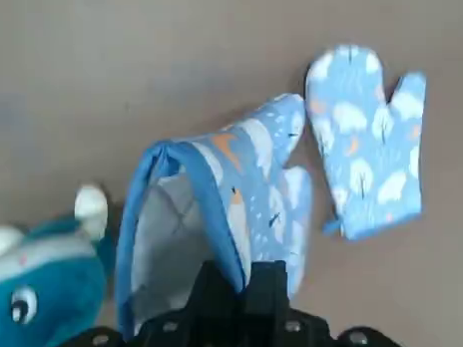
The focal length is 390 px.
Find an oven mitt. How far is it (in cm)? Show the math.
Location: (367, 136)
Edge pixels: (365, 49), (365, 236)
Size in the image = 236 − 49 = 187 px
Actual size ≈ 25.8 cm
Distance from the camera = focal length × actual size / size in the image = 390 × 25.8 / 187 = 53.8 cm
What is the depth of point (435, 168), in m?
0.578
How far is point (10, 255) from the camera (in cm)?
32.3
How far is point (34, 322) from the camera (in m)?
0.296
